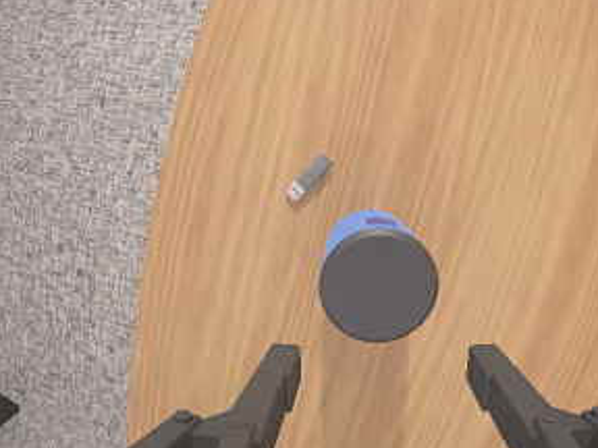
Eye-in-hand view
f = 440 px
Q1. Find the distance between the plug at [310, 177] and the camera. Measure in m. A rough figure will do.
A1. 0.35 m.

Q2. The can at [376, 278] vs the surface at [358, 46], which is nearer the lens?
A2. the can at [376, 278]

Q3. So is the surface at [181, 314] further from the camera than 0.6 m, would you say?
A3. no

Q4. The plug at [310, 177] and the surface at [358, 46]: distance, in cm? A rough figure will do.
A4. Just about 12 cm.

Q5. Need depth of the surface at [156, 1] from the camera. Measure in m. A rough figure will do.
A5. About 1.11 m.

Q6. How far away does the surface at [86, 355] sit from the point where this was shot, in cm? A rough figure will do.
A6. The camera is 129 cm from the surface at [86, 355].

